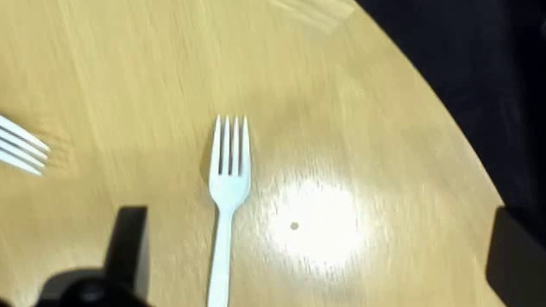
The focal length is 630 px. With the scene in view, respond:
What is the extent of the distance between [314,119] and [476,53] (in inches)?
28.98

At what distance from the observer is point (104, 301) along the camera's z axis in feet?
0.360

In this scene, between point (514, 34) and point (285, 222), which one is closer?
point (285, 222)

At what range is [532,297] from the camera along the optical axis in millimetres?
148

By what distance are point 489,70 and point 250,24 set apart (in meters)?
0.788

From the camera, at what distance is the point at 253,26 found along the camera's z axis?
0.364 meters

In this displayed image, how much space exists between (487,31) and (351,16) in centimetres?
74.0

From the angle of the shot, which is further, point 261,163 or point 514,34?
point 514,34

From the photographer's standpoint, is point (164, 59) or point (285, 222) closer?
point (164, 59)

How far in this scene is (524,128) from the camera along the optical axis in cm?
109.9

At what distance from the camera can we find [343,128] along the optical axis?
399mm

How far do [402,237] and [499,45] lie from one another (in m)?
0.712

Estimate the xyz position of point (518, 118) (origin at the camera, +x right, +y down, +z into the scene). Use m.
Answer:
(0.397, -0.057, 1.093)

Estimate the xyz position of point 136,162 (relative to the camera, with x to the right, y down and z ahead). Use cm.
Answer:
(-8.3, 0.6, 37.7)

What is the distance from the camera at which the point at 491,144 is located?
1106mm

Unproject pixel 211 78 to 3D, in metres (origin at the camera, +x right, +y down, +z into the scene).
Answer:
(-0.036, -0.044, 0.369)

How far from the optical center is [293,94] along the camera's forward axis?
384 millimetres

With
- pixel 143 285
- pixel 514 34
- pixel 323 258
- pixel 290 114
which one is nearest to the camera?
pixel 143 285

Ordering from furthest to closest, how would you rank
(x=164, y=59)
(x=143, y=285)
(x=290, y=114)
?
(x=290, y=114)
(x=164, y=59)
(x=143, y=285)

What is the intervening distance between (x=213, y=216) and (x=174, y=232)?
2.7cm

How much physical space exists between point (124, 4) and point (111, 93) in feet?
0.169

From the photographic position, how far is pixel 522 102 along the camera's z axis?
1.084m

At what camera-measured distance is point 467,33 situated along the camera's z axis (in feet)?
3.414
